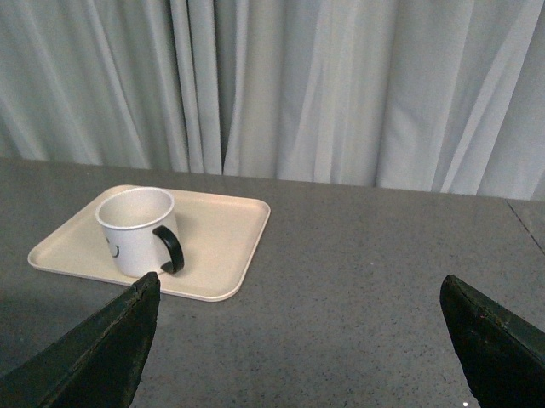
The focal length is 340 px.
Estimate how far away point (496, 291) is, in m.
0.420
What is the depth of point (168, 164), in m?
0.719
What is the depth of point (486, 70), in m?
0.476
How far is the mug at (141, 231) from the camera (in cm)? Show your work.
Real span: about 8.4 cm
Edges: (106, 238), (176, 226)
Span in pixels = sqrt((176 - 106)^2 + (238 - 226)^2) = 71 px
Depth = focal length * real span / span in pixels = 340 * 8.4 / 71 = 40.2 cm
